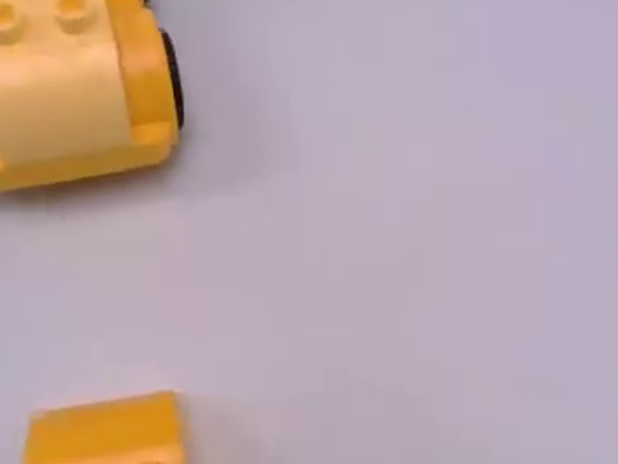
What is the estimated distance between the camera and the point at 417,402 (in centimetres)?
16.5

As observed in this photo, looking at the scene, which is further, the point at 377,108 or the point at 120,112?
the point at 377,108

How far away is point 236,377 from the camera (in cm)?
16.1

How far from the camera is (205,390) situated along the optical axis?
6.24 inches

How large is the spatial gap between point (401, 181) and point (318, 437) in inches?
3.02

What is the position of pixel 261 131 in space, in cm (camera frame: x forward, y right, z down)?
(19.8, -1.4, -2.9)

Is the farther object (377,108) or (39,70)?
(377,108)

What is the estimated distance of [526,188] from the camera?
20.1cm

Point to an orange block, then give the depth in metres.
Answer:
(111, 449), 0.128 metres

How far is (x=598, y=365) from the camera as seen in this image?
17.7 centimetres

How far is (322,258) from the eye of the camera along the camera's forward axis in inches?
7.11

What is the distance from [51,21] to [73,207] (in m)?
0.047

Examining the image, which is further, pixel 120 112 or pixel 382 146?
pixel 382 146

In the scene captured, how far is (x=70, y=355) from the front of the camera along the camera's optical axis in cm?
15.8

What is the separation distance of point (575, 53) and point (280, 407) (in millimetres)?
152

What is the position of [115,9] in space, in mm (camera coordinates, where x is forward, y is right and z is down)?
(170, -48, -55)

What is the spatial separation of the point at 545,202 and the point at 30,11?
0.475 feet

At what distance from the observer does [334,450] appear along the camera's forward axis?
0.156m
